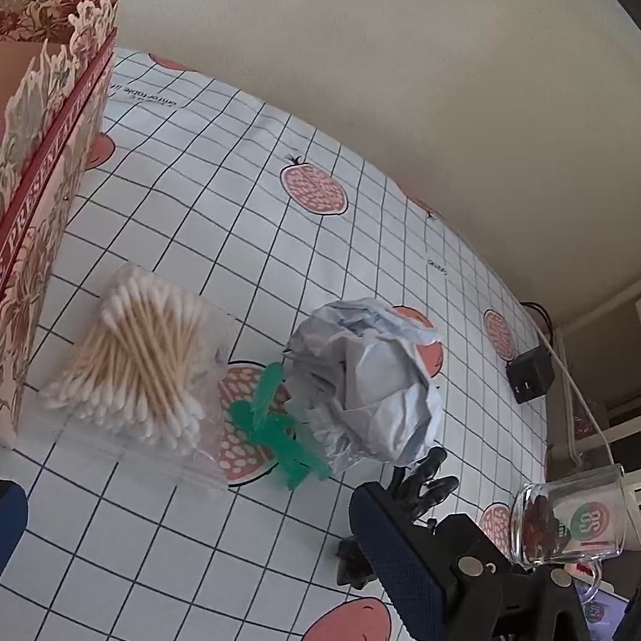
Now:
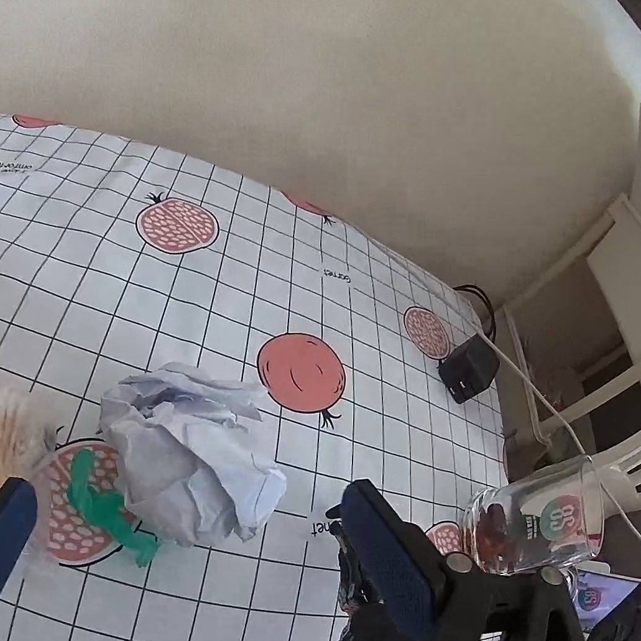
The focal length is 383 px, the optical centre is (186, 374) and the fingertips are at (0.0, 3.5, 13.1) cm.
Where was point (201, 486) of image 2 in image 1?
[413, 399]
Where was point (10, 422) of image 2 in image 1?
[192, 328]
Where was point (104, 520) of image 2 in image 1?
[273, 438]
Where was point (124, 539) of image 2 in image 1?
[285, 460]
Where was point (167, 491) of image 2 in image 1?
[388, 399]
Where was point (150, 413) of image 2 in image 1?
[361, 334]
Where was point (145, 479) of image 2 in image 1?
[372, 384]
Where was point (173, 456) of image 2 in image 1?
[397, 369]
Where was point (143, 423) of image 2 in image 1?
[375, 334]
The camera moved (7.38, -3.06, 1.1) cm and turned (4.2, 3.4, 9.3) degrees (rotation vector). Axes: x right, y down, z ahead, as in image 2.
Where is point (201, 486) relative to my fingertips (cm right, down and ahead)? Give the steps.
In image 1: (413, 399)
Lens distortion: too large to triangulate
Estimated depth ≈ 11.9 cm
Right of the camera = (x − centre x) × depth ÷ focal length = (201 − 186) × 11.9 ÷ 383 = 0.5 cm
Down from the camera = (y − centre y) × depth ÷ focal length = (486 − 374) × 11.9 ÷ 383 = 3.5 cm
Offset = (right, down, depth) − fingertips = (0.5, 3.5, 11.9) − (0.0, 3.5, 13.1) = (0.5, 0.0, -1.2) cm
Between the fingers? yes
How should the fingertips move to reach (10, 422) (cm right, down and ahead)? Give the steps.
In image 1: (192, 328)
Lens distortion: too large to triangulate
Estimated depth ≈ 16.7 cm
Right of the camera ≈ -8.3 cm
Down from the camera ≈ 2.3 cm
Offset = (right, down, depth) − fingertips = (-8.3, 2.3, 16.7) − (0.0, 3.5, 13.1) = (-8.3, -1.2, 3.6) cm
Between the fingers? no
